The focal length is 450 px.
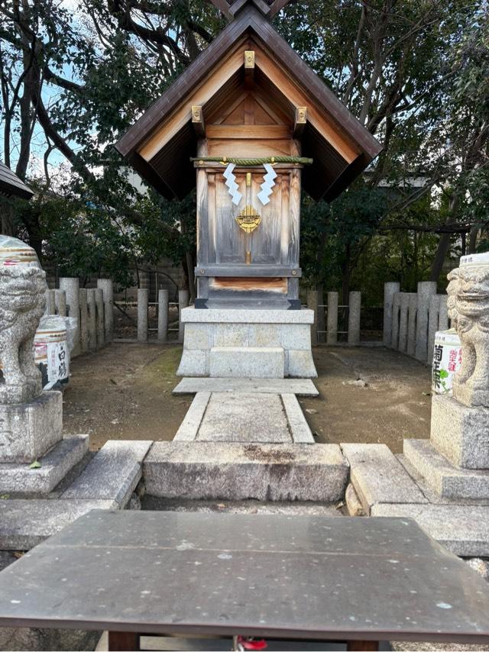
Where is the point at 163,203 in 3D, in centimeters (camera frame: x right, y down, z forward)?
(-185, -278, 1015)

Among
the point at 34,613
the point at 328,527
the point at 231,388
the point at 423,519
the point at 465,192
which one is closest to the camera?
the point at 34,613

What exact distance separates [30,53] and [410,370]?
37.8 feet

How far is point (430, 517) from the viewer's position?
2477 millimetres

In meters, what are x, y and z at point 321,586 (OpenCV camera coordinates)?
(0.22, 0.75, 1.28)

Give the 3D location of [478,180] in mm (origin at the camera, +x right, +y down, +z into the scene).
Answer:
(3899, -2423, 7441)

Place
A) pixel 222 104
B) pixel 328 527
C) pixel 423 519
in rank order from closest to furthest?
pixel 328 527, pixel 423 519, pixel 222 104

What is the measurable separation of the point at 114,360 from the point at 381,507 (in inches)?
245

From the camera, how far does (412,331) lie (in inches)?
330

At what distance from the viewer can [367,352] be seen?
29.7 feet

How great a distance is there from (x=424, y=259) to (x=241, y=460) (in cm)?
1336

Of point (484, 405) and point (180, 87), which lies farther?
point (180, 87)

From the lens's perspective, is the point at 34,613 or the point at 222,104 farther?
the point at 222,104

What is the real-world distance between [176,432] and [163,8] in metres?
9.96

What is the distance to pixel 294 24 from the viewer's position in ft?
32.6

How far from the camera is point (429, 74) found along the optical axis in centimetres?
1032

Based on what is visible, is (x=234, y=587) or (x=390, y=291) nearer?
(x=234, y=587)

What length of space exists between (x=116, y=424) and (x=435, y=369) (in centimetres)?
361

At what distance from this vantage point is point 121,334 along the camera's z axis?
39.2 feet

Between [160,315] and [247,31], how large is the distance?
20.0ft

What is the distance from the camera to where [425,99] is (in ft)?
34.5

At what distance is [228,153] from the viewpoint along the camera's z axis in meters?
6.69

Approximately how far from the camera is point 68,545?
1.54m
